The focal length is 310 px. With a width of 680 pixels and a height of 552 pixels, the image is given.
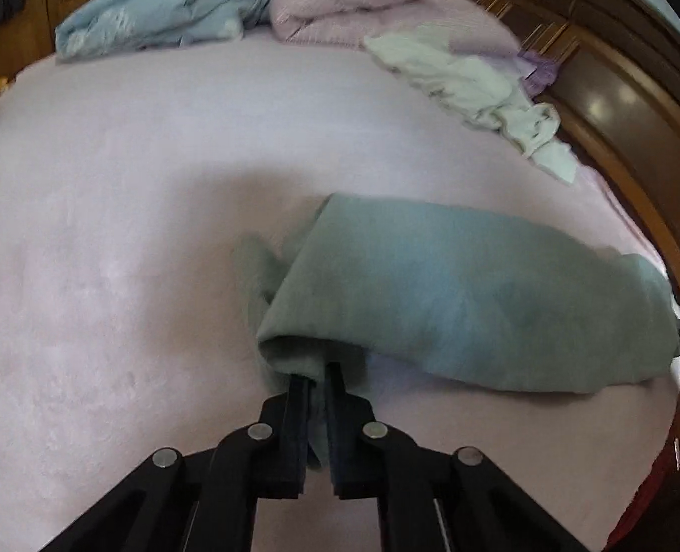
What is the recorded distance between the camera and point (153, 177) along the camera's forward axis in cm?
21.0

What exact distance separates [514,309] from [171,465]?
8.40 inches

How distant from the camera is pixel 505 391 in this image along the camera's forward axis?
17.3 cm

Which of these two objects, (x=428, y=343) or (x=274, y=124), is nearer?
(x=428, y=343)

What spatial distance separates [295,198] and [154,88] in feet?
1.014

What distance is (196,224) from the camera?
0.193m

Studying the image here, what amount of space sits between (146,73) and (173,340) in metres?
0.465

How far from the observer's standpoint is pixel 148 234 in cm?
18.0

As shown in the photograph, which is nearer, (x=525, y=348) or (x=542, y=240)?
(x=525, y=348)

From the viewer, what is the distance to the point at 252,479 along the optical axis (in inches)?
2.42

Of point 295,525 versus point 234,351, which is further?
point 234,351

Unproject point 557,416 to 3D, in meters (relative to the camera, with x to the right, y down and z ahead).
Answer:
(0.168, 0.102, 0.170)

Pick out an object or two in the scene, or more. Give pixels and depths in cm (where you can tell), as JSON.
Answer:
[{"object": "grey-green garment", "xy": [446, 288]}, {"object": "light blue quilt", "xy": [162, 8]}, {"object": "wooden headboard", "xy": [630, 113]}, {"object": "pink bed", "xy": [97, 247], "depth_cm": 16.5}]

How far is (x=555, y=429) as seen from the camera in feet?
0.538

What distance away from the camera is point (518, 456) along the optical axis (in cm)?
14.9

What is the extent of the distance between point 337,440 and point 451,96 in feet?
1.559

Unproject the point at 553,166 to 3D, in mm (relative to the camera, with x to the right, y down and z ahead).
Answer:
(353, -182, 389)

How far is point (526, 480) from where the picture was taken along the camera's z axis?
5.54 inches
